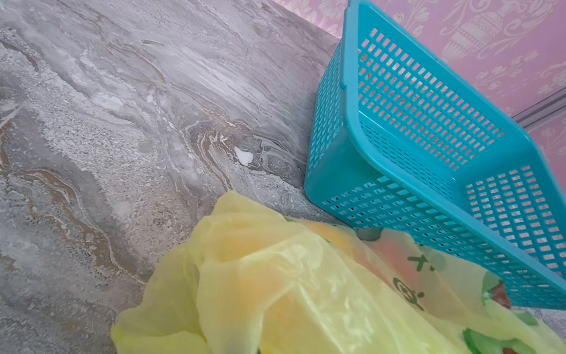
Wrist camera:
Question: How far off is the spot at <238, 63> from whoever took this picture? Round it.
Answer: 35 centimeters.

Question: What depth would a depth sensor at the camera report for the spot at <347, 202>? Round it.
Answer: 28 centimeters.

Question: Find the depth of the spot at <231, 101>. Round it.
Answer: 32 centimeters.

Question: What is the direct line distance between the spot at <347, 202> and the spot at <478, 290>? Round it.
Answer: 11 centimeters.

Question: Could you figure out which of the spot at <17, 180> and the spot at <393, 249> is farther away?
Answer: The spot at <393, 249>.

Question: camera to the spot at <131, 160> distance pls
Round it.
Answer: 22 centimeters.

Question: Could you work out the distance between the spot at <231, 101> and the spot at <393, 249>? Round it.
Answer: 21 centimeters.

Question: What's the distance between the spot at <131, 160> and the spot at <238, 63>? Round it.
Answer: 19 centimeters.

